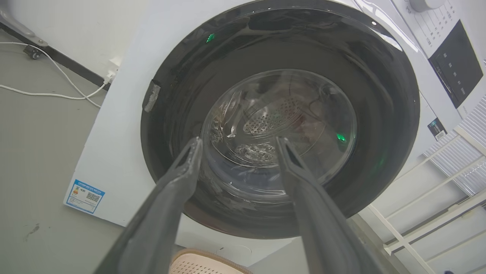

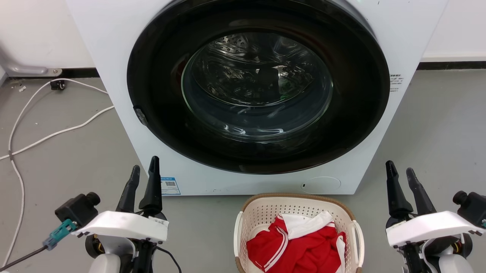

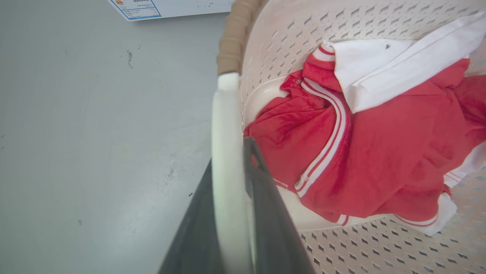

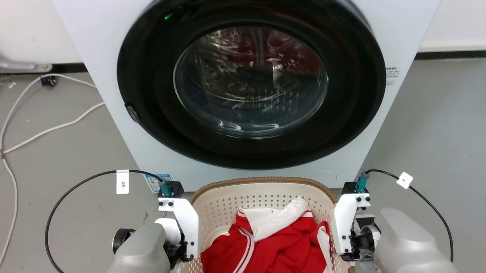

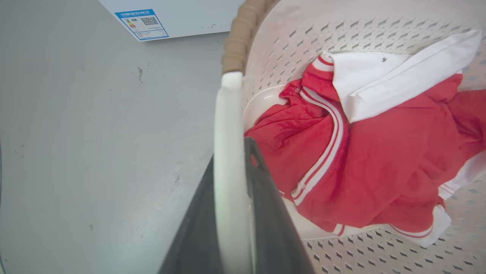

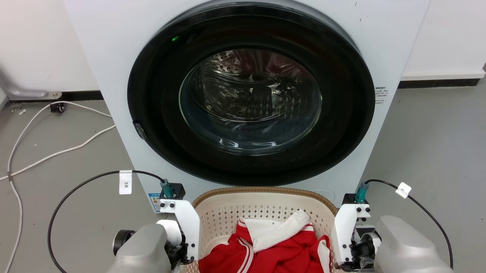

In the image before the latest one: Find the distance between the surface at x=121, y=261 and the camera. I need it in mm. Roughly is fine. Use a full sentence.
The camera sees the surface at x=121, y=261 at a depth of 410mm.
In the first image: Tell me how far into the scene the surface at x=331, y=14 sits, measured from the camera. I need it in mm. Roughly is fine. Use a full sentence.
Measured from the camera, the surface at x=331, y=14 is 242mm away.
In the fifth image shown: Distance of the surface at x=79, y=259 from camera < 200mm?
No.
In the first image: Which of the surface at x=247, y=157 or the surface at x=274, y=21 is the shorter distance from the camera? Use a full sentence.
For the surface at x=247, y=157 versus the surface at x=274, y=21, closer to the camera is the surface at x=274, y=21.
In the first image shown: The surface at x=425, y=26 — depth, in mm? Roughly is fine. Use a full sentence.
Measured from the camera, the surface at x=425, y=26 is 314mm away.
